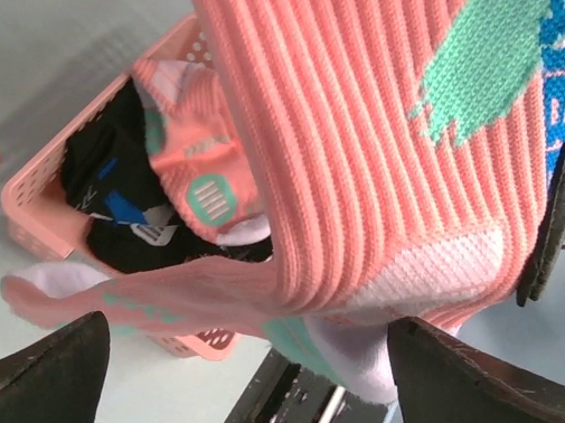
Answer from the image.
Query: If a pan meant to centre the pink basket at (x=53, y=241) went the wrong way, which edge of the view would the pink basket at (x=53, y=241) drift toward, right or left? Return JSON.
Result: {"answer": "left"}
Query: Suppose the image is mirrored across its horizontal midline. Is the pink basket at (x=53, y=241) then left or right of centre? Return JSON.
Result: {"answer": "left"}
